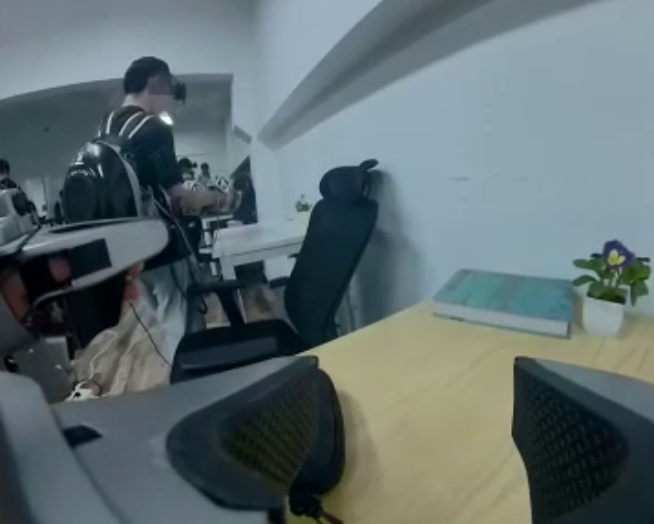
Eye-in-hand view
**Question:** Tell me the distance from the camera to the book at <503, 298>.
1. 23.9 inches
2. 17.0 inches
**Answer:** 2

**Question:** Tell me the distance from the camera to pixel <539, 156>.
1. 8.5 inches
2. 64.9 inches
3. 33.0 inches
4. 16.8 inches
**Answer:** 4

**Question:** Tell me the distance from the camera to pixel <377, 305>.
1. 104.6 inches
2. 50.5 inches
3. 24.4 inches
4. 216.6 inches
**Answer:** 2

